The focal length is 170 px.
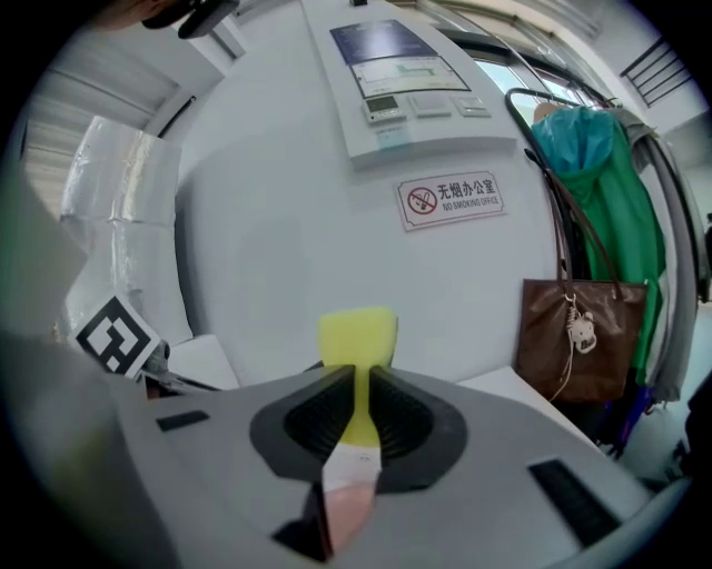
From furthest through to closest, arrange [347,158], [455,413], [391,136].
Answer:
[347,158], [391,136], [455,413]

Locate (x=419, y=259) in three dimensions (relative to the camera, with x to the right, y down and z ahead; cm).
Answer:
(12.5, -5.1, 34.6)

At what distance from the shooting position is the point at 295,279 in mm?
383

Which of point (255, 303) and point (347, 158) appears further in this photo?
point (255, 303)

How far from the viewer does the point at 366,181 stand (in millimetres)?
351

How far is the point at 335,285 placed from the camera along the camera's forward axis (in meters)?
0.37

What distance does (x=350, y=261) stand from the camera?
365 millimetres

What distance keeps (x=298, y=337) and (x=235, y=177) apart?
1.683ft

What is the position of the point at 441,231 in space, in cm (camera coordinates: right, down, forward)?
(17.3, -11.2, 33.6)

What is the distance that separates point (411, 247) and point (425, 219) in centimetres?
7.0

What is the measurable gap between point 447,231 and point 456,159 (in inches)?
7.52

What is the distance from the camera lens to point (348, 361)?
0.377 ft

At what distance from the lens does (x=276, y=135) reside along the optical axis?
36.7cm

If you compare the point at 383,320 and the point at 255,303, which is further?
the point at 255,303

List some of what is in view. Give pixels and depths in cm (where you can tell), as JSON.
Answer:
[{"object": "sponge", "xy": [357, 339], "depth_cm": 11.8}, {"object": "brown bag", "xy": [579, 339]}]

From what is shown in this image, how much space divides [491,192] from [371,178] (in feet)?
0.95

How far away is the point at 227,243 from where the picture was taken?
404 mm

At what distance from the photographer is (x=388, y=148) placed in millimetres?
297
